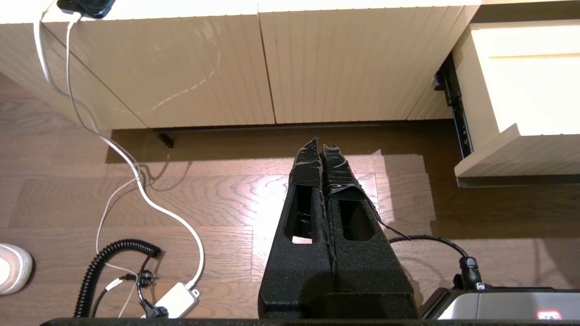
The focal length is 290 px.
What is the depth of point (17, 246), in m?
0.797
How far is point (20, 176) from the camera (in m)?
0.859
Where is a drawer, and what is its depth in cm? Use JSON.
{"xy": [516, 58], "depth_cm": 51.4}
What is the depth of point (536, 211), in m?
0.731
